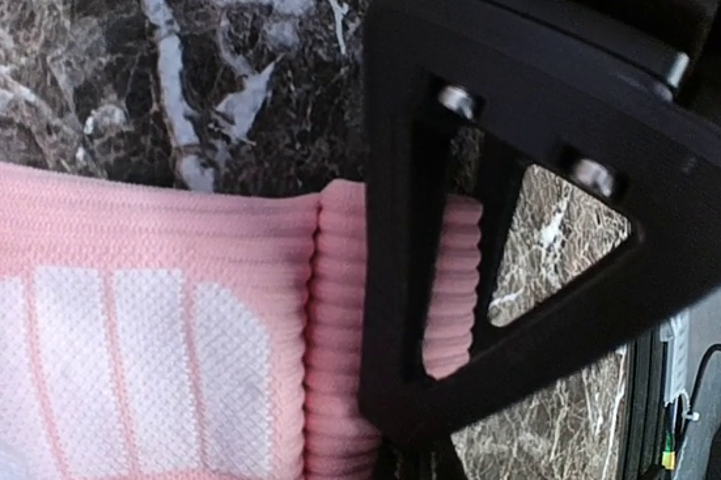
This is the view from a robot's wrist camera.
How far away from the fingertips is the pink sock near (342, 444)? Answer in centimetres.
Answer: 1.9 centimetres
